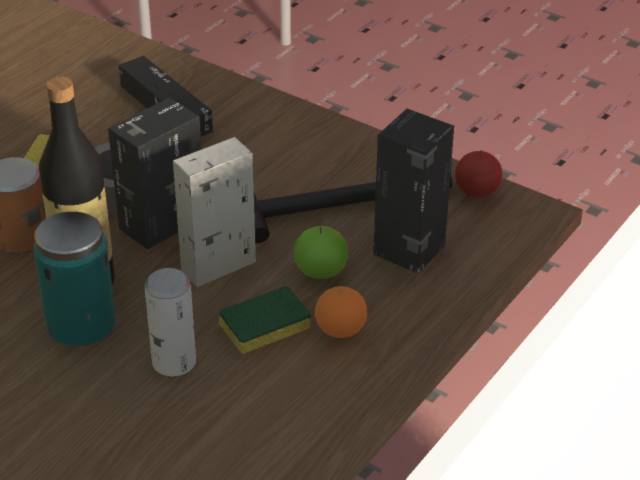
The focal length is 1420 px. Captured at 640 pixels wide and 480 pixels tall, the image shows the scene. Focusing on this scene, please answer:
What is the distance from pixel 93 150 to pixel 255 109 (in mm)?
475

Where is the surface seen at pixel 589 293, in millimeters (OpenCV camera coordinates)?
(223, 44, 1176)

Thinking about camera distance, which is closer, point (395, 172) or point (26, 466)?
point (26, 466)

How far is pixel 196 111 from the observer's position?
6.823 feet

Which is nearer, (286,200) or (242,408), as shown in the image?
(242,408)

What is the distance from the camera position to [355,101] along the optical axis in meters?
3.695

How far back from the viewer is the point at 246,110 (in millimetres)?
2153

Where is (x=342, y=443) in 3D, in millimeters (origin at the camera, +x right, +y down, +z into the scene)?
(26, 233, 1630)

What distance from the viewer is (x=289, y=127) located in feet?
6.950

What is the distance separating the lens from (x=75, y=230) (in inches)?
66.36

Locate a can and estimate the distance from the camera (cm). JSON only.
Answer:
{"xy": [170, 322], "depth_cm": 165.0}

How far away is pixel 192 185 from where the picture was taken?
173.5 cm

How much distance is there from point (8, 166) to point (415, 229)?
537mm

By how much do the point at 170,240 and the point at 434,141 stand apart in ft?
1.302

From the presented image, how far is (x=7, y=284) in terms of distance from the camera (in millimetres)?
1842

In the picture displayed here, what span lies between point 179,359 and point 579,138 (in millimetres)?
2088

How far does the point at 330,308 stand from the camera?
1730 mm

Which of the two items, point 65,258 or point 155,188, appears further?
point 155,188
